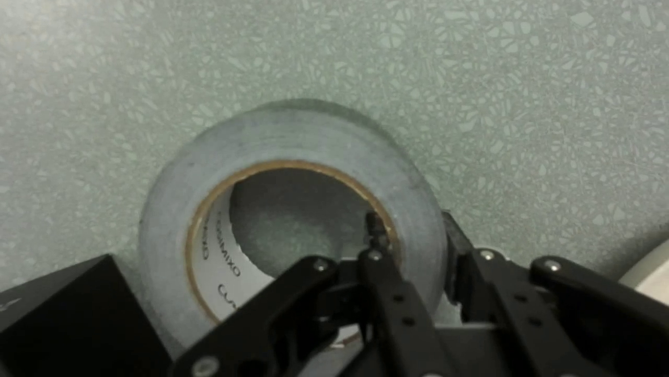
How much is the distance from pixel [553, 344] to the desk at [63, 47], in millimeters? 230 mm
Give the depth of the desk at [63, 47] relative to the camera. In millimeters, please. 186 mm
Camera-to-pixel [346, 287] range, in millimeters? 119 mm
which one closer to camera, pixel [423, 151] or the black masking tape at [293, 136]? the black masking tape at [293, 136]
Distance from camera to pixel [645, 85]: does it exceed 400 mm? no
What is the direct line distance between pixel [395, 65] and the black masking tape at [293, 136], in millimeters? 73 mm
What's the distance between pixel [423, 151] and pixel [211, 43], in millimeters? 112 mm
For this image, determine the depth of pixel [395, 65]. In millimeters, please. 177 mm
